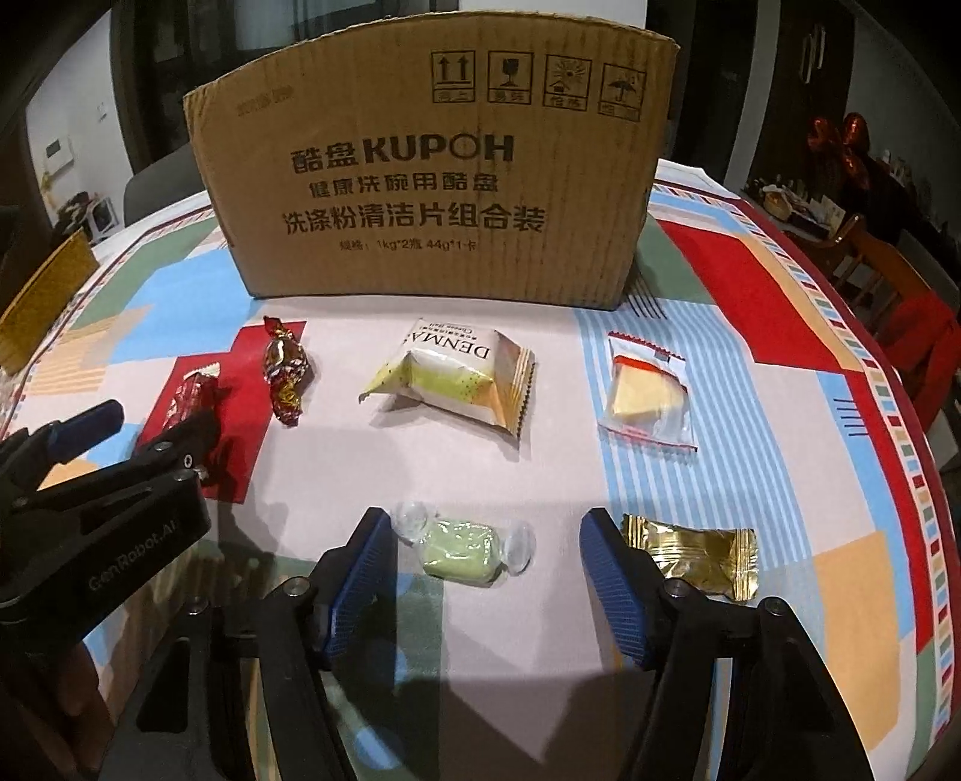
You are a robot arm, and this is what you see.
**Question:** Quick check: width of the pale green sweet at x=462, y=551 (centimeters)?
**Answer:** around 2.6 cm

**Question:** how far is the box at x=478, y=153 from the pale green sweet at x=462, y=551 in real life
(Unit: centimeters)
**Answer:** around 15.1 cm

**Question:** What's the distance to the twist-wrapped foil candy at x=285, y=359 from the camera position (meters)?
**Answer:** around 0.148 m

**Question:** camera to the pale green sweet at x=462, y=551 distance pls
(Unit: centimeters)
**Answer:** around 11.0 cm

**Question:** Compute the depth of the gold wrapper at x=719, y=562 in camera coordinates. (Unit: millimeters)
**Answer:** around 107 mm

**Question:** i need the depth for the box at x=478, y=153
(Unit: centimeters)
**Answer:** around 12.6 cm

